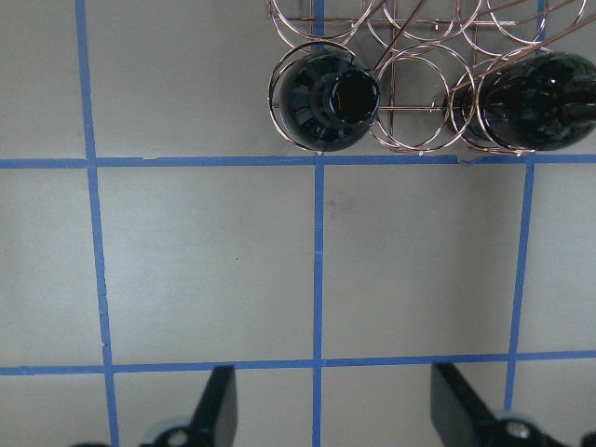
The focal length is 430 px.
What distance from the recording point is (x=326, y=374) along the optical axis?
51.4 centimetres

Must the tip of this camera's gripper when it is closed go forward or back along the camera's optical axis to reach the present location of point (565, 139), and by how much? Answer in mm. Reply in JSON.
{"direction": "forward", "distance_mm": 151}

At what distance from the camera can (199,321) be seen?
49.6 cm

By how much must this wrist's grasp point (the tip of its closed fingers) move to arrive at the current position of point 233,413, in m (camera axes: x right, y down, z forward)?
(-0.034, 0.005, -0.016)

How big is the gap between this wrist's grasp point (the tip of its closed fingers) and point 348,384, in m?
0.386

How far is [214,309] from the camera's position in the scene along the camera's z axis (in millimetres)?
494

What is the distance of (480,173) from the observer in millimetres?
480

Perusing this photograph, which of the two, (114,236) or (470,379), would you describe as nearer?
(114,236)

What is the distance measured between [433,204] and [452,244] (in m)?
0.052

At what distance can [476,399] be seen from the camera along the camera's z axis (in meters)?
0.124

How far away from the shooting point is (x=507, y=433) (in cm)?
10.4

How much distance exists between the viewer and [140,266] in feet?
1.578

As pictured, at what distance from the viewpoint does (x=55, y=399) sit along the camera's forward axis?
50.4 centimetres

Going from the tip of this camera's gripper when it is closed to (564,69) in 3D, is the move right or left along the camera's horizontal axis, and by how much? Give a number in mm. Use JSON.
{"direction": "right", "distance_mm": 172}

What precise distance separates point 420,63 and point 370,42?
0.058m

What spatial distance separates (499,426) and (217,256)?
0.403 metres

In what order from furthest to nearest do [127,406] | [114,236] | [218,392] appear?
[127,406]
[114,236]
[218,392]

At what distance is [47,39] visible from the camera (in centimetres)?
43.5

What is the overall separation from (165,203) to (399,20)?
315 millimetres

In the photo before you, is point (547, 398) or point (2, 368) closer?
point (2, 368)

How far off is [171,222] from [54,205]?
0.414 feet

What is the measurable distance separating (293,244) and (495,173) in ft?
0.786

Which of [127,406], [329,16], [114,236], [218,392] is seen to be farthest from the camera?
[127,406]

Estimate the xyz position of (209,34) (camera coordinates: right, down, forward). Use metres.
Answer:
(-0.096, -0.191, 0.442)

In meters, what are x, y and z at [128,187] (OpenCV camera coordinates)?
(-0.190, -0.036, 0.465)

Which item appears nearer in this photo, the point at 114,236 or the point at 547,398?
the point at 114,236

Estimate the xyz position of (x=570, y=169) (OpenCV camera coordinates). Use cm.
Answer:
(30.1, -5.7, 48.4)
